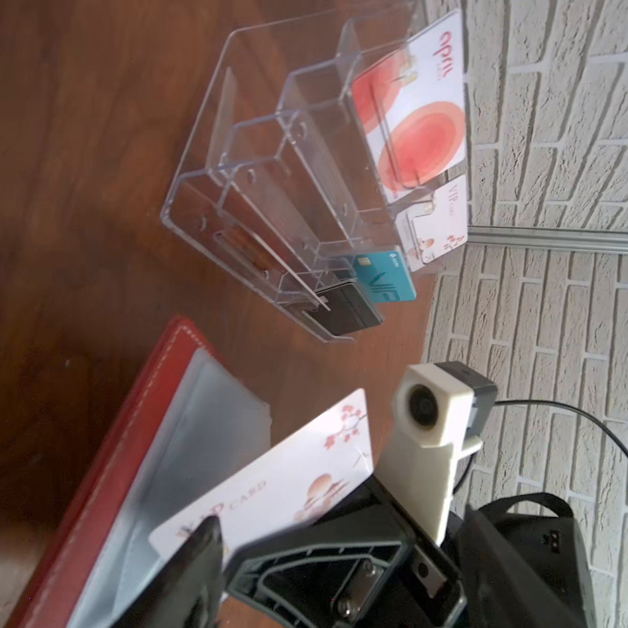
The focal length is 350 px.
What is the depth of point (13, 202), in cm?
11.1
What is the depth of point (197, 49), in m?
0.16
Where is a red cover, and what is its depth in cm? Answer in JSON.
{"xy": [51, 594], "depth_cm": 10.1}
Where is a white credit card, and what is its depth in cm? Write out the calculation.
Position in the image: (410, 90)
Edges: (362, 126), (464, 92)
Apparent span = √((464 − 362)² + (126 − 92)²) = 108 px
Physical span ≈ 5.8 cm
Distance from the camera = focal length × physical span ÷ apparent span = 350 × 5.8 ÷ 108 = 18.8 cm
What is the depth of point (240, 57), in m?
0.19
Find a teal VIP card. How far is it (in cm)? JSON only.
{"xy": [382, 271], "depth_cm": 26.8}
